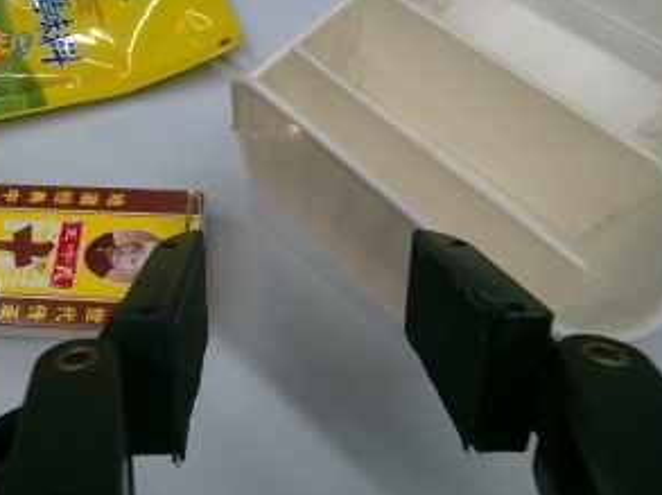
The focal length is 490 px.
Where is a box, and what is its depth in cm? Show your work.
Position in the image: (19, 258)
Edges: (33, 335), (39, 186)
Span in the image = √((39 − 33)² + (335 − 186)²) = 149 px
Real span ≈ 6.0 cm
Depth = focal length × real span ÷ span in the image = 490 × 6.0 ÷ 149 = 19.7 cm
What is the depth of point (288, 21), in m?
0.270
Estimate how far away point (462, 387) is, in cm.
7.9
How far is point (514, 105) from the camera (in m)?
0.188
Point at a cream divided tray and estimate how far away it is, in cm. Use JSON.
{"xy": [500, 107], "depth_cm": 19.3}
